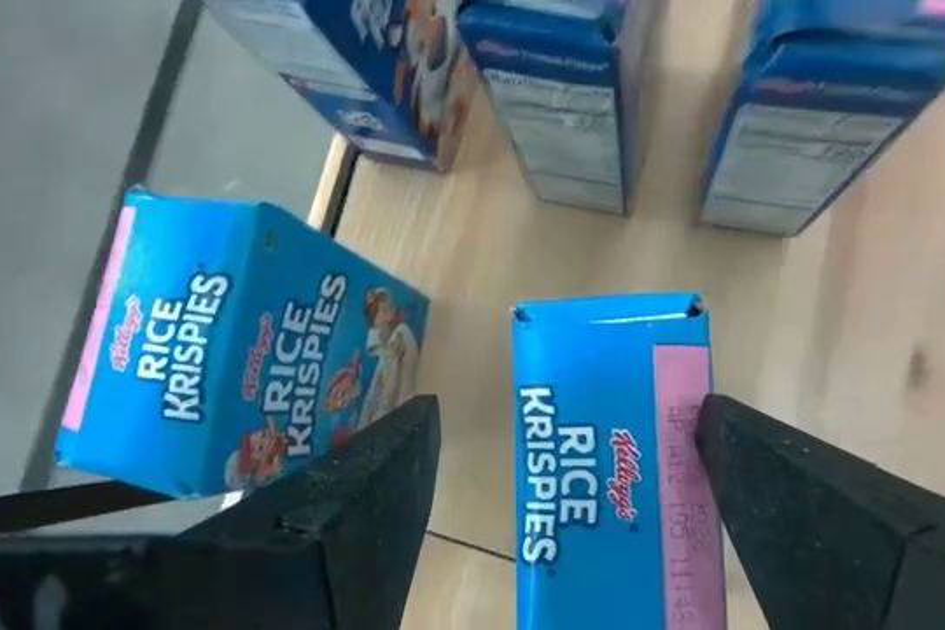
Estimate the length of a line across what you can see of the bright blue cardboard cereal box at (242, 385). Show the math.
Physical span ~ 7.0 cm
Edges: (212, 492), (290, 216)
Span in the image = sqrt((290 - 212)**2 + (492 - 216)**2) = 287 px
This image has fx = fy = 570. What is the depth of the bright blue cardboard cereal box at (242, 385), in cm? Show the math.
Depth = focal length * physical span / span in the image = 570 * 7.0 / 287 = 13.9 cm
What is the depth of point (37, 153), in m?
1.457
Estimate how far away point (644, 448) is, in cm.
10.8
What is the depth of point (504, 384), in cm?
24.0
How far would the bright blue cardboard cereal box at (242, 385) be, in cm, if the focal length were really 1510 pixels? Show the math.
Depth = focal length * physical span / span in the image = 1510 * 7.0 / 287 = 36.8 cm
